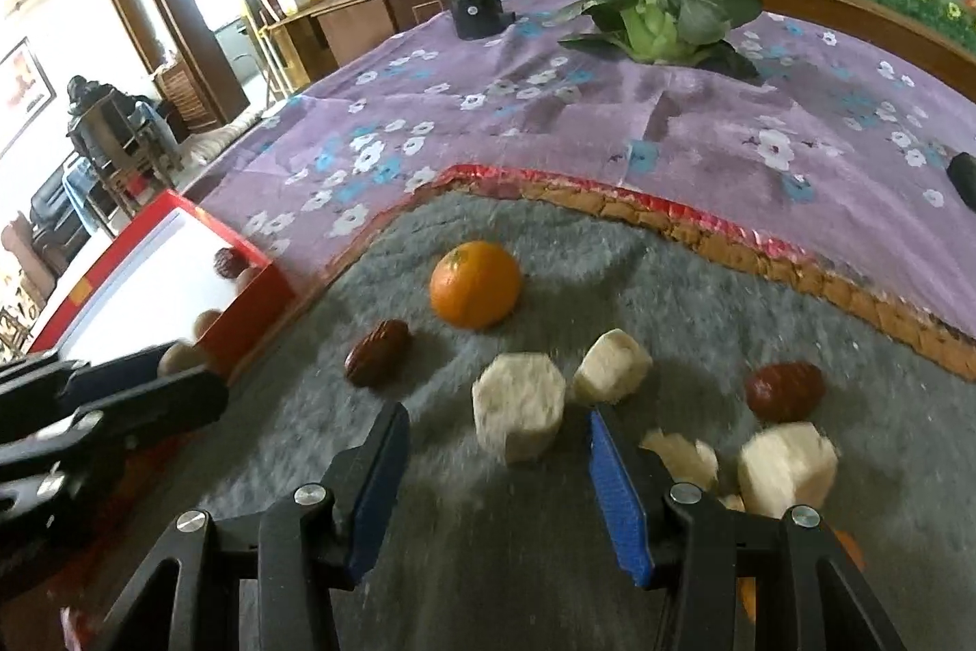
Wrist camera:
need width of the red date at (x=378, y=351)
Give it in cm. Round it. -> 2 centimetres
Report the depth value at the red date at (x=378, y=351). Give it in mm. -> 150 millimetres
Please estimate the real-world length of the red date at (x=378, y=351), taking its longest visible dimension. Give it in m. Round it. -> 0.03 metres
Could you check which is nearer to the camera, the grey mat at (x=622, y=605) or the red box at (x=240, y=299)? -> the grey mat
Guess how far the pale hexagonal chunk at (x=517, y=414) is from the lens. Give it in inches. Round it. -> 4 inches
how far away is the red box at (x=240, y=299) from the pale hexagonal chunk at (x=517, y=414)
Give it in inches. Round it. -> 5 inches
